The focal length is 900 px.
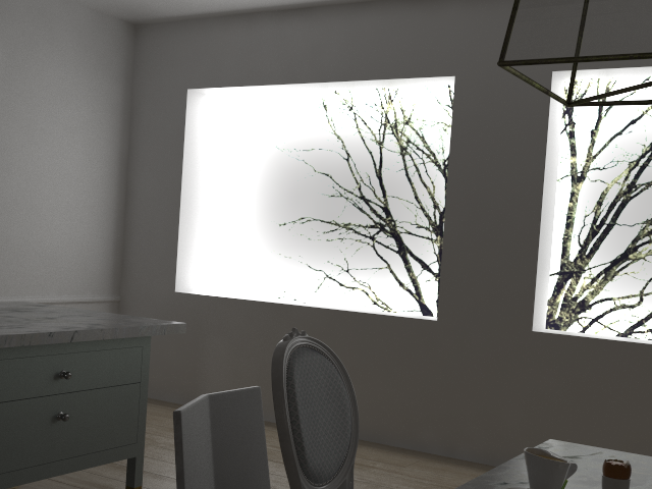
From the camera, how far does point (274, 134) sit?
5.74 metres

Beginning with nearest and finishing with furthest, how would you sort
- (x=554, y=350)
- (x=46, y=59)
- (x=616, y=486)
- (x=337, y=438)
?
1. (x=616, y=486)
2. (x=337, y=438)
3. (x=554, y=350)
4. (x=46, y=59)

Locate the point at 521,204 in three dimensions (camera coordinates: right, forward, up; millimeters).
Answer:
(953, 4538, 195)

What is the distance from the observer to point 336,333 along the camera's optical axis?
5.01 meters

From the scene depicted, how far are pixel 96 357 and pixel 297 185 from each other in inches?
111

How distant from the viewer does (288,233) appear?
5663mm

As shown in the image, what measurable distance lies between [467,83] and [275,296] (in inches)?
72.4

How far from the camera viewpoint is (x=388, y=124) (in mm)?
5353

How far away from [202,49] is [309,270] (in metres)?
1.50

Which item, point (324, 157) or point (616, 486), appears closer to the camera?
point (616, 486)

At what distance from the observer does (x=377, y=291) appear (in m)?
5.35

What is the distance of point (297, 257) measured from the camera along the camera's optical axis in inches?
221

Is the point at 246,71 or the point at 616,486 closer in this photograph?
the point at 616,486

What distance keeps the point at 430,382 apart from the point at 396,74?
1.63 m

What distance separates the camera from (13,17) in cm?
492

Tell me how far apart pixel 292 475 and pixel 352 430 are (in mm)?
301

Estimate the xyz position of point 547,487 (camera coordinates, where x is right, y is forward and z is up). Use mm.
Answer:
(424, 1759, -467)

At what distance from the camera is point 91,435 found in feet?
9.82

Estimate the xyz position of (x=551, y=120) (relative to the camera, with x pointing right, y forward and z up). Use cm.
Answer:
(109, 453, 60)

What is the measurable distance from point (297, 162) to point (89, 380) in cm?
291

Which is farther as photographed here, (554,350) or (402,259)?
(402,259)

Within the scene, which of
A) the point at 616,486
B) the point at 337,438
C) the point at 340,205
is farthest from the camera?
the point at 340,205

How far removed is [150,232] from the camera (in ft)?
18.7
